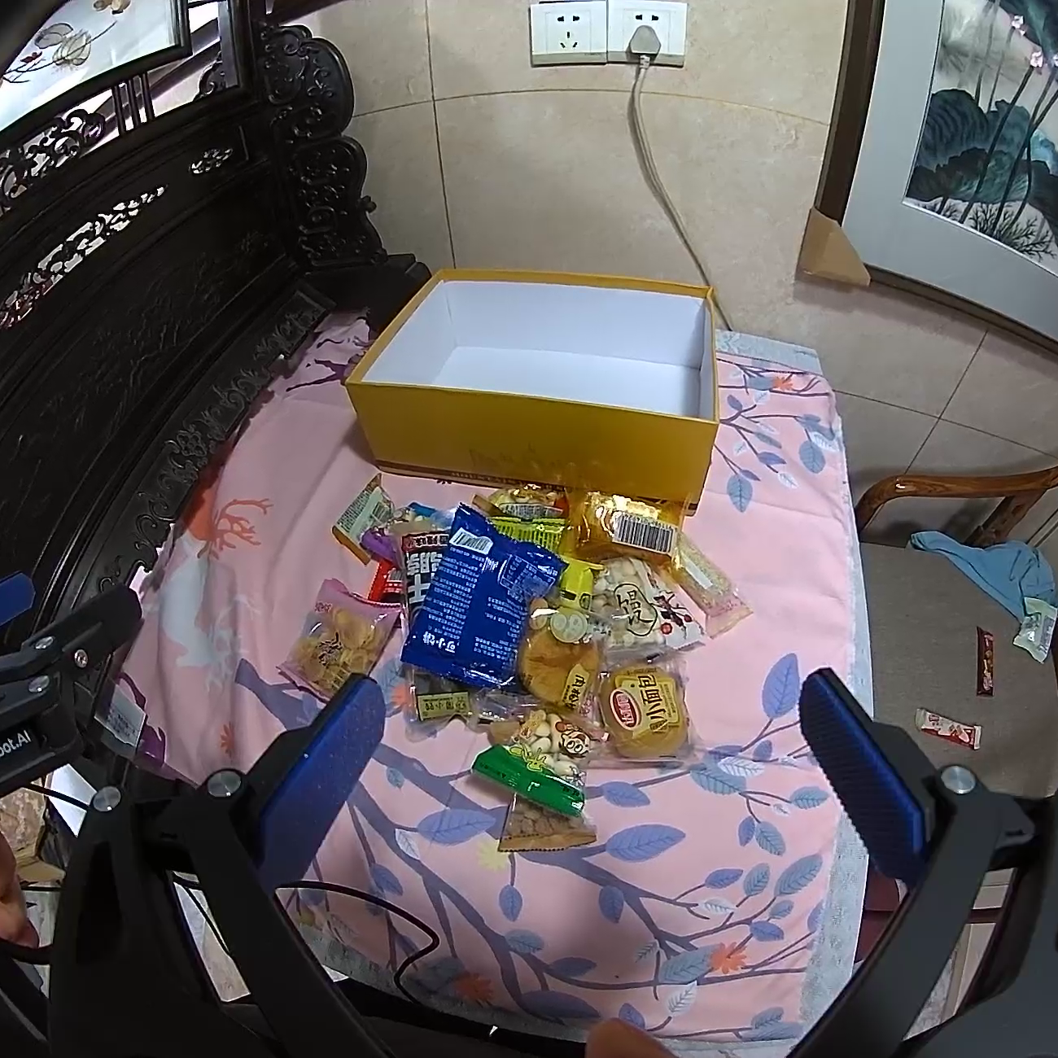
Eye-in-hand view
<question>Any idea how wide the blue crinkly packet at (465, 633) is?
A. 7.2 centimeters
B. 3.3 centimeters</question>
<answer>A.</answer>
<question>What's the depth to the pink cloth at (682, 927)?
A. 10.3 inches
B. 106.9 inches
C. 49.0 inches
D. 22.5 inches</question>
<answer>A.</answer>
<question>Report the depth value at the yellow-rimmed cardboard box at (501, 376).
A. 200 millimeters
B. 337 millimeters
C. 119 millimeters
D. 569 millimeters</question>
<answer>D.</answer>
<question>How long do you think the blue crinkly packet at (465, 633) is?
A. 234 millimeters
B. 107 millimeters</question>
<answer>B.</answer>
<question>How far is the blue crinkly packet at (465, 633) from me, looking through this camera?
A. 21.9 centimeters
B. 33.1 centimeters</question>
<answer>B.</answer>
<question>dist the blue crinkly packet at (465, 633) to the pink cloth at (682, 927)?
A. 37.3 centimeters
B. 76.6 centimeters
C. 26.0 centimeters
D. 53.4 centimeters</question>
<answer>C.</answer>
